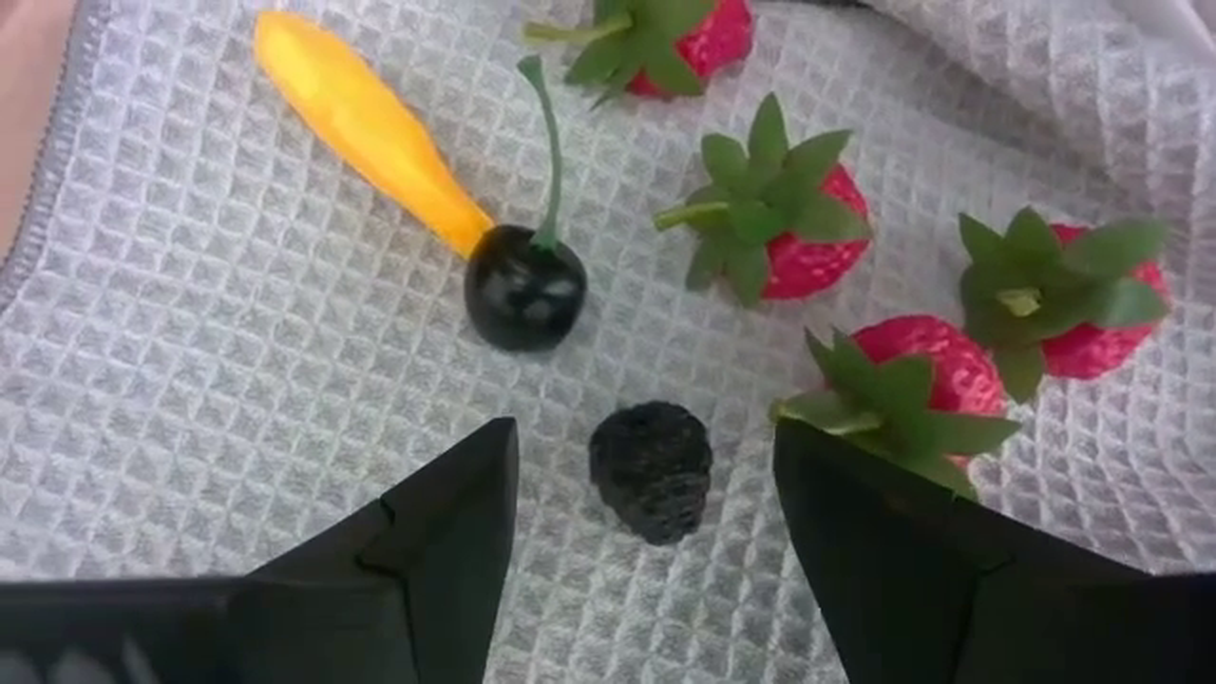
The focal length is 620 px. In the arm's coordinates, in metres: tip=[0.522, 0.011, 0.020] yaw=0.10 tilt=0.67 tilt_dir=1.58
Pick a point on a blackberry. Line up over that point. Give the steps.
Blackberry: pixel (650, 470)
Spot straight below the gripper: (661, 447)
Offset right in the picture ≈ -0.001 m
Offset up in the picture ≈ -0.004 m
Picture right, in the arm's axes = (cos(yaw), sin(yaw)) = (cos(0.10), sin(0.10)) = (0.995, 0.100)
Picture up, in the arm's axes = (-sin(yaw), cos(yaw)) = (-0.100, 0.995)
Move = offset right × picture right + offset up × picture up = -0.001 × (0.995, 0.100) + (-0.004) × (-0.100, 0.995) = (-0.001, -0.004) m
Target = tip + move = (0.522, 0.011) + (-0.001, -0.004) = (0.521, 0.007) m
Length of the move = √((-0.001)² + (-0.004)²) = 0.004 m
Lined up to begin with (within 0.02 m)? 0.004 < 0.02, so yes
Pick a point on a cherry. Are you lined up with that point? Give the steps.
Cherry: pixel (525, 289)
Spot straight below the gripper: (661, 447)
Offset right in the picture ≈ -0.025 m
Offset up in the picture ≈ 0.029 m
Picture right, in the arm's axes = (cos(yaw), sin(yaw)) = (cos(0.10), sin(0.10)) = (0.995, 0.100)
Picture up, in the arm's axes = (-sin(yaw), cos(yaw)) = (-0.100, 0.995)
Move = offset right × picture right + offset up × picture up = -0.025 × (0.995, 0.100) + 0.029 × (-0.100, 0.995) = (-0.028, 0.026) m
Target = tip + move = (0.522, 0.011) + (-0.028, 0.026) = (0.494, 0.037) m
Length of the move = √((-0.028)² + 0.026²) = 0.038 m
Lined up (within 0.02 m)? 0.038 ≥ 0.02, so no
